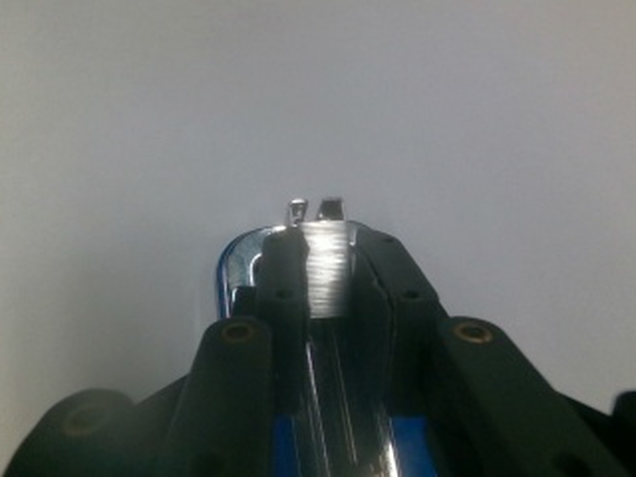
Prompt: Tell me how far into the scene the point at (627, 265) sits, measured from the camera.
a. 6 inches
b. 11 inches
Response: a

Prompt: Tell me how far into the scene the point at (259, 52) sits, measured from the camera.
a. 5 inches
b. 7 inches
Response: b

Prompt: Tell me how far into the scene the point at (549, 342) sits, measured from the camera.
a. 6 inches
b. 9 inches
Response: a

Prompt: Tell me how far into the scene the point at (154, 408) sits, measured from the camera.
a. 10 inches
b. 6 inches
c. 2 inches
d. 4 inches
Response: c

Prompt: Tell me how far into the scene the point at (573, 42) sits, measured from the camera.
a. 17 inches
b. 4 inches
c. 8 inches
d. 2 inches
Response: c

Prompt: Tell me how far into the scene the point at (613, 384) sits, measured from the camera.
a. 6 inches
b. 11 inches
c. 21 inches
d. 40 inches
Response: a

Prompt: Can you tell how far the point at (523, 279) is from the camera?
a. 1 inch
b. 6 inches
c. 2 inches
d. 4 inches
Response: b

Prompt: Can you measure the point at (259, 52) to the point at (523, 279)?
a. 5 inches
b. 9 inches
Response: a

